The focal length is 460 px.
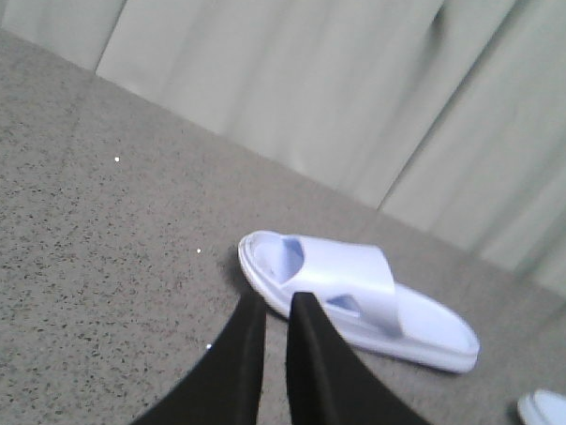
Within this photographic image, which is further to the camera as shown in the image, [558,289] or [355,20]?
[558,289]

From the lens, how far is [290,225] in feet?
1.677

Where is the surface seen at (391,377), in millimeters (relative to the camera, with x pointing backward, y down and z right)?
(-375, 130, 86)

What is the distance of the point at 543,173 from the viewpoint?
69.3 centimetres

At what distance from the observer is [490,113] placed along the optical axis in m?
0.638

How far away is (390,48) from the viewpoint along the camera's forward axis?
0.589m

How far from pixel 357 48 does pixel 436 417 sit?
1.415ft

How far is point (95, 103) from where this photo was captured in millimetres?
515

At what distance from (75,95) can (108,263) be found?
26.9 centimetres

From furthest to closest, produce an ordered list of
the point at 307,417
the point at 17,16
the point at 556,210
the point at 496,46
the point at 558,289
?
the point at 558,289, the point at 556,210, the point at 496,46, the point at 17,16, the point at 307,417

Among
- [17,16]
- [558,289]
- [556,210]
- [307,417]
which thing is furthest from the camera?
[558,289]

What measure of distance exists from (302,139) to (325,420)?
593 mm

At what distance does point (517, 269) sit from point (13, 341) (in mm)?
756

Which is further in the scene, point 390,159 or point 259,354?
point 390,159

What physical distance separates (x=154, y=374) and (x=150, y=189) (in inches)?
7.96

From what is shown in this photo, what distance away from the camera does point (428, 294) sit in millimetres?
547

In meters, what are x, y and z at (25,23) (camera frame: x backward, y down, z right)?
(-0.553, -0.228, -0.311)

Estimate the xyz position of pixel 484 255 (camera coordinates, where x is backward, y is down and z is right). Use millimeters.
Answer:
(-759, 69, 325)

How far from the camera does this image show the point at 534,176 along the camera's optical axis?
0.696m

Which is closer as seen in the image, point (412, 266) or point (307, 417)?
point (307, 417)

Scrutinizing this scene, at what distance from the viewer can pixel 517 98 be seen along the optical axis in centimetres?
63.2

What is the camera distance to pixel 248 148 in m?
0.647

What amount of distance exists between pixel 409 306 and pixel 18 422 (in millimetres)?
326
